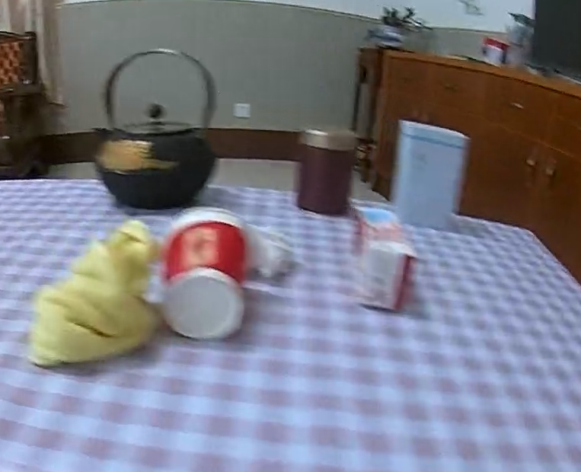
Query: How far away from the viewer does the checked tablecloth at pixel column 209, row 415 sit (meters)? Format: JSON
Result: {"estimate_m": 0.237}
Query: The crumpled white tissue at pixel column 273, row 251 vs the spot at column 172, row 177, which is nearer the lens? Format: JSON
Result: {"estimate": "crumpled white tissue at pixel column 273, row 251"}
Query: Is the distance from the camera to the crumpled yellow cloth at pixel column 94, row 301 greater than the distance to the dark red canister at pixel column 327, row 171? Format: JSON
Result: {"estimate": false}
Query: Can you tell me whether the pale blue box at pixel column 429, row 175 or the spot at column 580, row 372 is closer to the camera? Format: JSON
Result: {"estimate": "spot at column 580, row 372"}
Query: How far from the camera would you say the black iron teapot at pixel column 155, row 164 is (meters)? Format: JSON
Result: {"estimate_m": 0.497}
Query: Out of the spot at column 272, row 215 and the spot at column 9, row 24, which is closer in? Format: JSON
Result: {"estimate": "spot at column 272, row 215"}
